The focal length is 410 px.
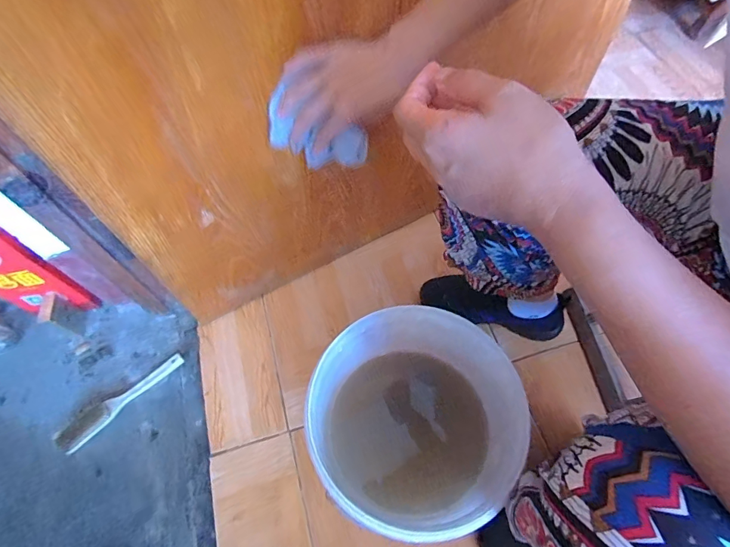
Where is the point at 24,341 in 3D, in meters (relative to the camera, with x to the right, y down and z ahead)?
(-0.634, 0.126, 0.761)

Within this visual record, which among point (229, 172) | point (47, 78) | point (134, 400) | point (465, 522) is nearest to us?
point (47, 78)

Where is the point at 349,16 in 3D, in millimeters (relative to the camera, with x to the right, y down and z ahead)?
(-17, -287, 456)

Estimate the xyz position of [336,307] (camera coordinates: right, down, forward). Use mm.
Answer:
(-57, 68, 805)

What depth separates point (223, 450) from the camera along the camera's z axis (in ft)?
2.18

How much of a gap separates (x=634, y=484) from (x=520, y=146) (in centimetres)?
18.8

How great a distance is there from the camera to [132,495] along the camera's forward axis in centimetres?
64.8

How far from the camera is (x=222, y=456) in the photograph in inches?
25.97

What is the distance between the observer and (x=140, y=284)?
685mm

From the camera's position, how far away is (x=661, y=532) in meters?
0.20

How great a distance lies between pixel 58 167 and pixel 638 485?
1.830 ft

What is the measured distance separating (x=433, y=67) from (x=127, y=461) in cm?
73.7

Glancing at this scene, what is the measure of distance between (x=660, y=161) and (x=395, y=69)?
0.914 ft

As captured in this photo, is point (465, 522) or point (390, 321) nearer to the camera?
point (465, 522)

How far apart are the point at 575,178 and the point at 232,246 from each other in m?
0.54

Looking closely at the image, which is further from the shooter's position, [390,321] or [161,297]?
[161,297]

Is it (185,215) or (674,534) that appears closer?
(674,534)

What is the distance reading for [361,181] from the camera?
2.230 feet

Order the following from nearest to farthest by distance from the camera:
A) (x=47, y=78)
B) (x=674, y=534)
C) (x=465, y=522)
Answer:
(x=674, y=534) → (x=47, y=78) → (x=465, y=522)

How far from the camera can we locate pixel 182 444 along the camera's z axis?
68.8 centimetres

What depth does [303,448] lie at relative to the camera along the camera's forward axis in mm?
667

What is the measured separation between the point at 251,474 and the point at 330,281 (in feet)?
1.21

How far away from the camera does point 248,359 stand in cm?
74.2
